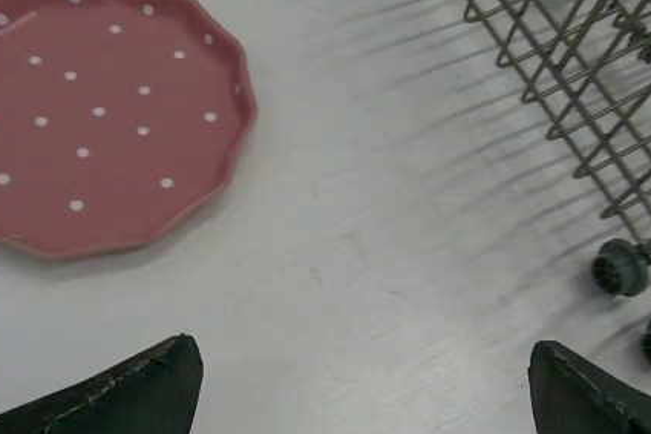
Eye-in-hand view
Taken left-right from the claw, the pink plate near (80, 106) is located 17.6 cm left.
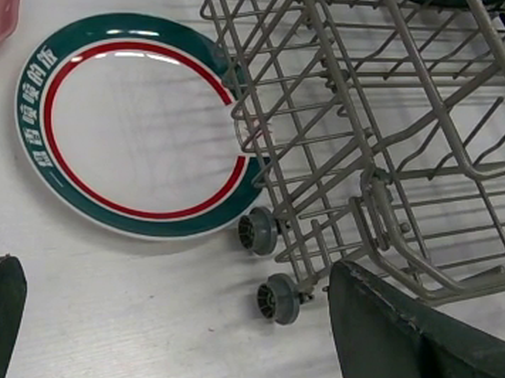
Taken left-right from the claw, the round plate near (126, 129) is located 4.7 cm left.
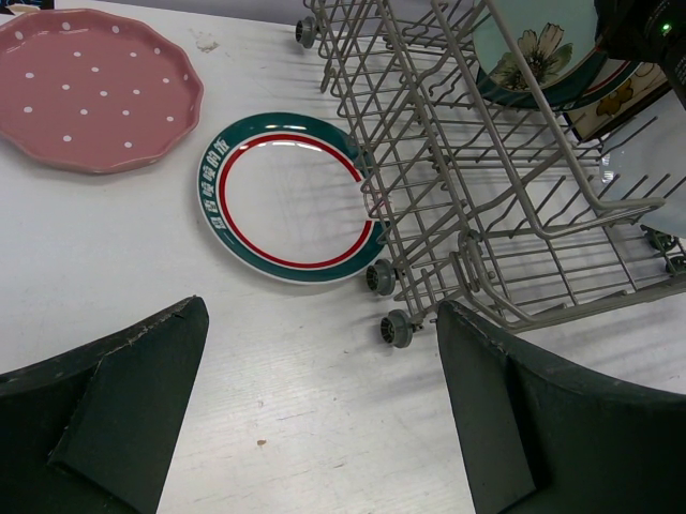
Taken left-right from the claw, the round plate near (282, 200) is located 4.9 cm left.
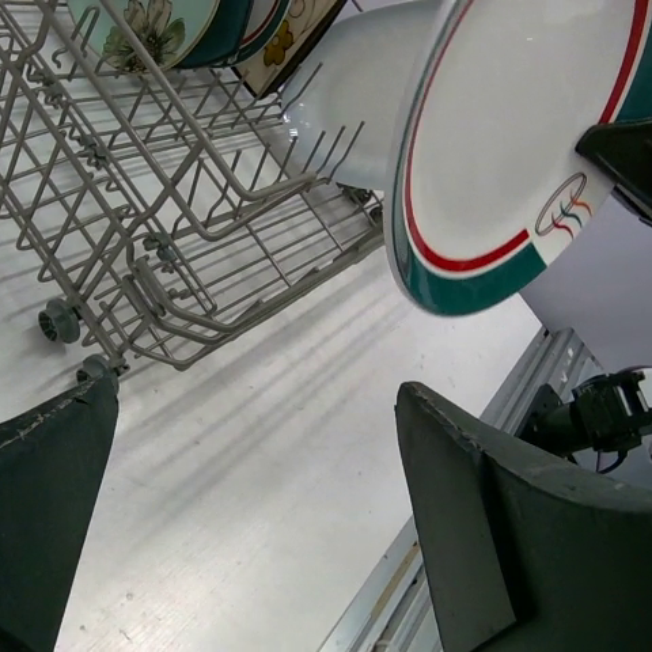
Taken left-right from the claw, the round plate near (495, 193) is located 11.8 cm right.
